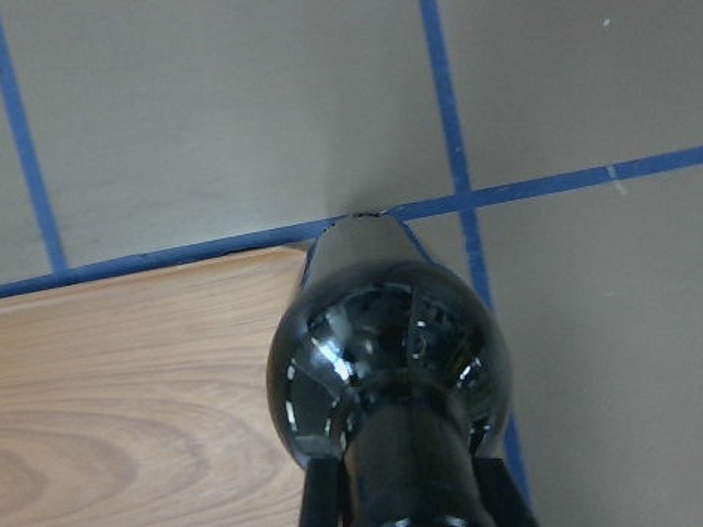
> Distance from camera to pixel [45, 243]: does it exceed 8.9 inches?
Yes.
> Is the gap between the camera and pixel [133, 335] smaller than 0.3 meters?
No.
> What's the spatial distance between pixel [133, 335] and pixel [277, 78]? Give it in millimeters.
175 millimeters.
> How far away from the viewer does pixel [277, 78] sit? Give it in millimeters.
393 millimeters.
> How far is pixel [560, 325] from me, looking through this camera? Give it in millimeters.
413 millimeters.
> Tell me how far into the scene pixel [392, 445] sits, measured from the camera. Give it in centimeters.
14.5 centimeters.
